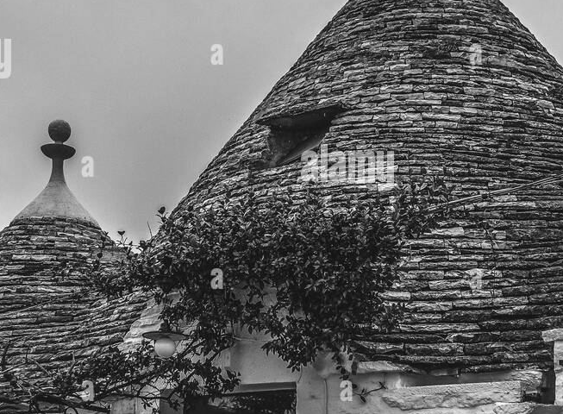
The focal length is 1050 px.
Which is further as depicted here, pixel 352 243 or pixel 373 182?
pixel 373 182

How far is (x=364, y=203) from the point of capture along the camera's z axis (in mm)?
6652

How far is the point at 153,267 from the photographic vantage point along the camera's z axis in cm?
686

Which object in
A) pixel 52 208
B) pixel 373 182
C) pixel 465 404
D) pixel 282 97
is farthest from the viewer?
pixel 52 208

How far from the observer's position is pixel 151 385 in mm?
7221

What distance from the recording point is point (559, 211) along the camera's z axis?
7351 millimetres

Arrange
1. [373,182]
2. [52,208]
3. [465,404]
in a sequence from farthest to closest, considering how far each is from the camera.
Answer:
[52,208]
[373,182]
[465,404]

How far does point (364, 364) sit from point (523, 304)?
1.12 meters

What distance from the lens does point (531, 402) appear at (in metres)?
5.66

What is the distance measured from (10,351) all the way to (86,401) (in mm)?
1835

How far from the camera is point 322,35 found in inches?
386

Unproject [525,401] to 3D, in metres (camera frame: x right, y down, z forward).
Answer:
(1.34, 1.07, 5.69)

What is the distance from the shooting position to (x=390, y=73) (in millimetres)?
8804

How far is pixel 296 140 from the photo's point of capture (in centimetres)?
878

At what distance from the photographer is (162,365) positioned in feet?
23.1

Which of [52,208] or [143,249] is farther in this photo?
[52,208]

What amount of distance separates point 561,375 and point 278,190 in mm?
2898

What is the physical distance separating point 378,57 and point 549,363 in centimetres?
385

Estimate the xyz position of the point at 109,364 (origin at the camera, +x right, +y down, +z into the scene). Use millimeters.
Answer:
(-1164, 1065, 7188)

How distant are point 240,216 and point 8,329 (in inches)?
152

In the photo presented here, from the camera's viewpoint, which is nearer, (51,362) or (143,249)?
(143,249)

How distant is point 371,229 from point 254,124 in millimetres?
2954

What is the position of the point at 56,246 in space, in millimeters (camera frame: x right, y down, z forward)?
(-2352, 411, 11162)
